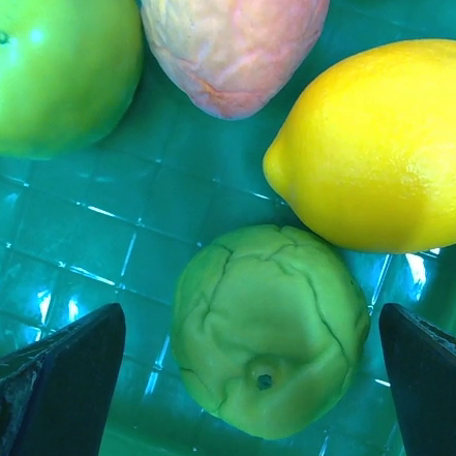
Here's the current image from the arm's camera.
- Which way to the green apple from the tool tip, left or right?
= left
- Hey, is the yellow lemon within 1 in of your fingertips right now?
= Nope.
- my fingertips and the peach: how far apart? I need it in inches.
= 3.2
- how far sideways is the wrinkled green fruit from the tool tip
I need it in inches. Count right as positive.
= 0.2
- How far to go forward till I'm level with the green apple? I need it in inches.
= 1.3
